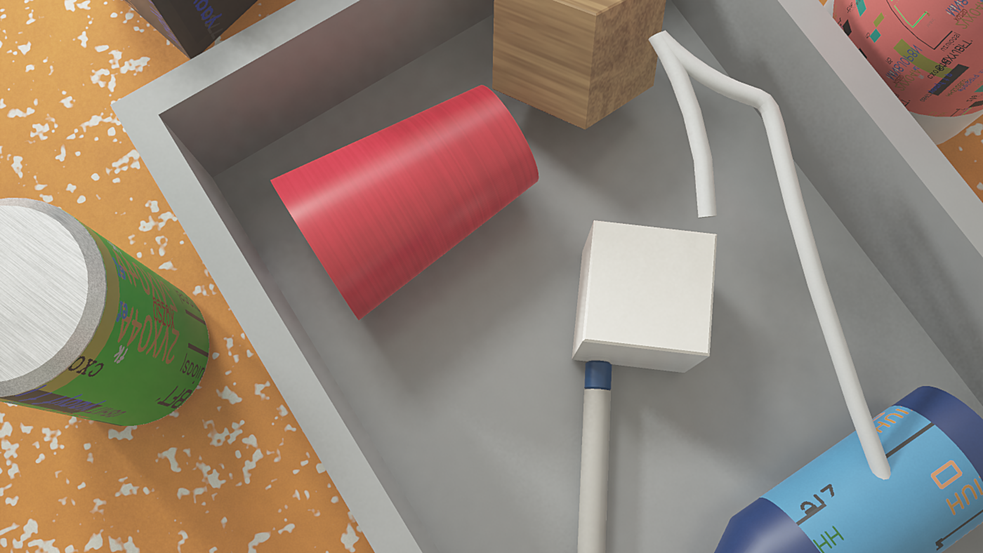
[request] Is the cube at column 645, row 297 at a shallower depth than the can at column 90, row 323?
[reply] no
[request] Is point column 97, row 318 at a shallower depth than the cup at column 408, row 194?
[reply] yes
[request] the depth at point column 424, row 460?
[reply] about 399mm
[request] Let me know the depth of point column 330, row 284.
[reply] about 417mm
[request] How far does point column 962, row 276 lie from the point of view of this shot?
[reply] about 364mm
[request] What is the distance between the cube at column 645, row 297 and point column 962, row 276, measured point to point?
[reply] about 125mm
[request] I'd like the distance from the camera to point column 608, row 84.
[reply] about 387mm
